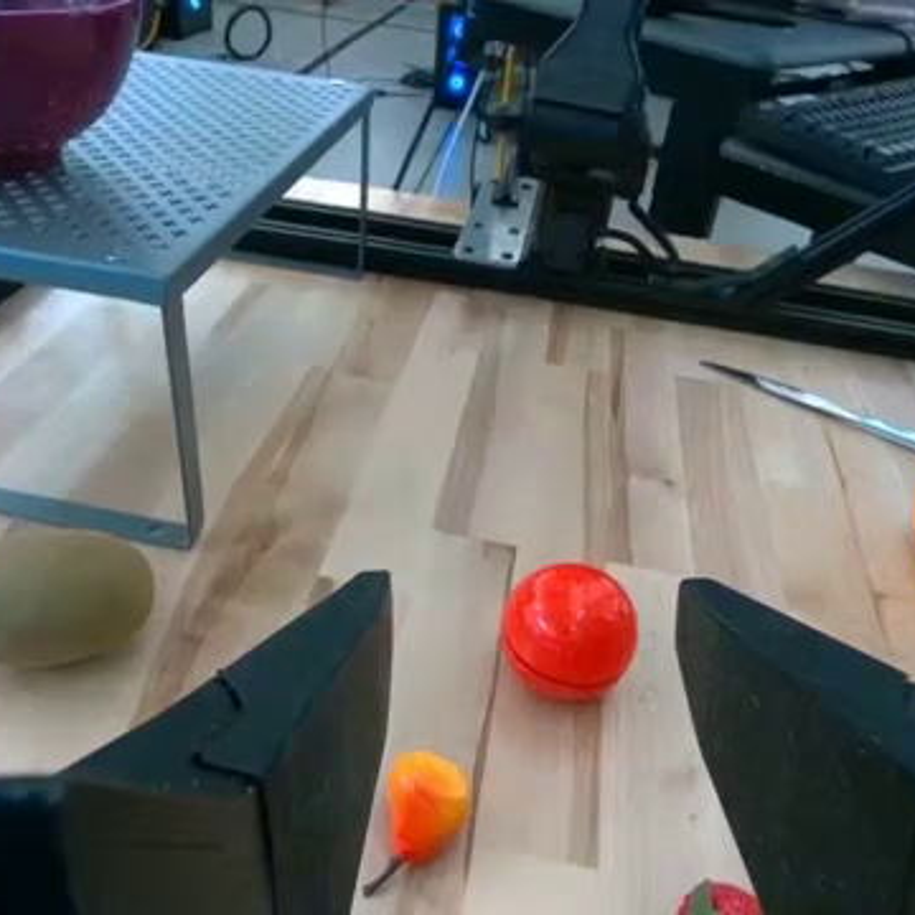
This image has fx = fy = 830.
As pictured, are the gripper fingers to the right or the left of the red ball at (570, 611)?
Answer:
Left
Which side of the image would the red ball move toward on its way to the brown kiwi, the left or the right?
Answer:
Left
